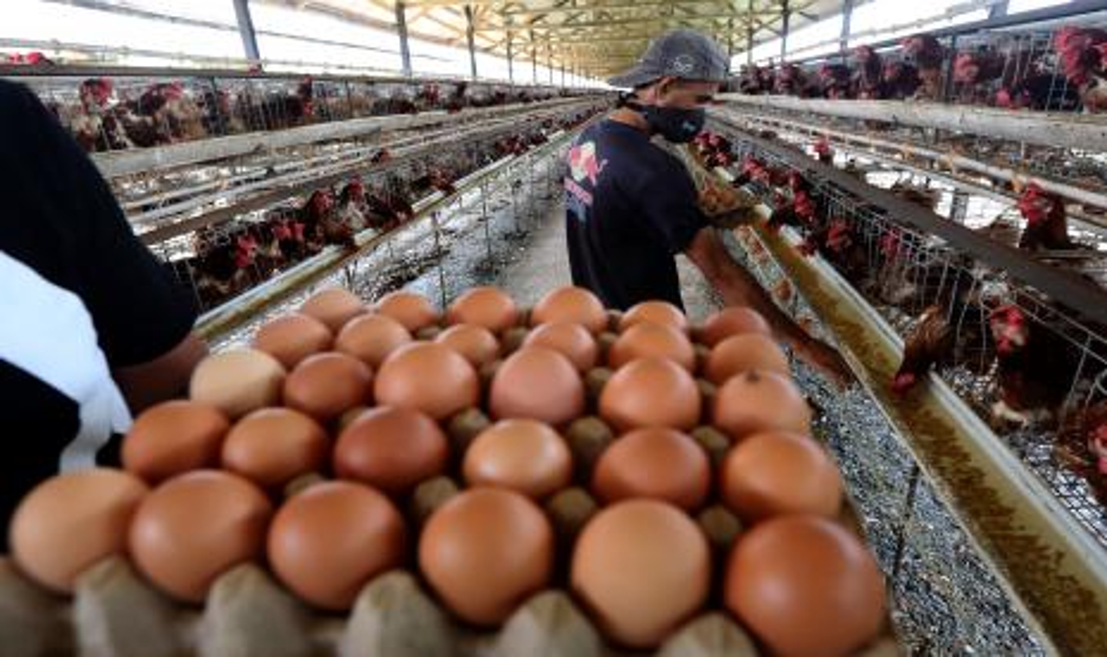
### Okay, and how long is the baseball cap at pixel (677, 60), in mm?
About 256 millimetres

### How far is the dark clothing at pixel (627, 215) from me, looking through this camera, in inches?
About 67.3 inches

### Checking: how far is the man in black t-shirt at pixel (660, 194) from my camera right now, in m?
About 1.588 metres

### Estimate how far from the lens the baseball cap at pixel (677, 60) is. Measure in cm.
About 167.9 centimetres

